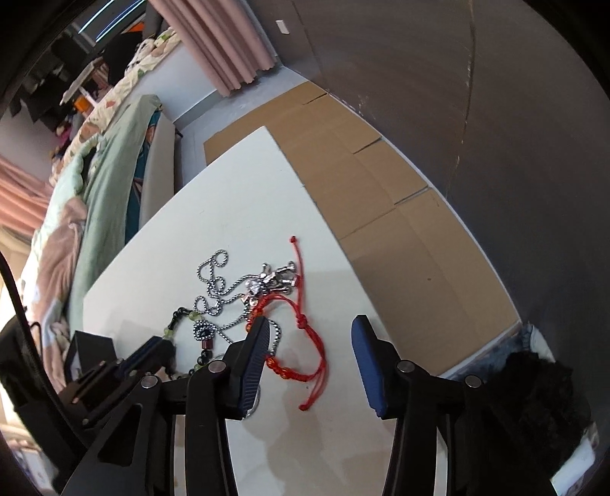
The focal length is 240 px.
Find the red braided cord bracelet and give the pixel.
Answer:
(306,339)

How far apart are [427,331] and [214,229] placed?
0.497 metres

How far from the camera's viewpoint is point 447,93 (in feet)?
0.998

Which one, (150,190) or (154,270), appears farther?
(150,190)

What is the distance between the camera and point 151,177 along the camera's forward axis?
714mm

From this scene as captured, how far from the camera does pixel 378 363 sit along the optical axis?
0.261 feet

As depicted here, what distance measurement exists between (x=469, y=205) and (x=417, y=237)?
6.51 inches

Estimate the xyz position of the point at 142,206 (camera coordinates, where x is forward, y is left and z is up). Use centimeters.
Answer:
(60.9, 54.1, 18.1)

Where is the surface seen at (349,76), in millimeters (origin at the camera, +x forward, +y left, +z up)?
(605, -140, 629)

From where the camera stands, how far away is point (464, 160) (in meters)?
0.392

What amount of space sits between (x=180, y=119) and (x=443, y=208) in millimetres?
1649

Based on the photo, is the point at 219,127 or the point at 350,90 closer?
the point at 350,90

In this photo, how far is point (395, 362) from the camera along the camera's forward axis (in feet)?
0.263

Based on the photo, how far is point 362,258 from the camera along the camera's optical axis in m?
0.593

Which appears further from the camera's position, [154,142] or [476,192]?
[154,142]

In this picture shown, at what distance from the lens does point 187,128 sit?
4.151 feet

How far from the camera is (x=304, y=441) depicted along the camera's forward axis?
11.4 centimetres

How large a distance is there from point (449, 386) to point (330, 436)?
84 mm
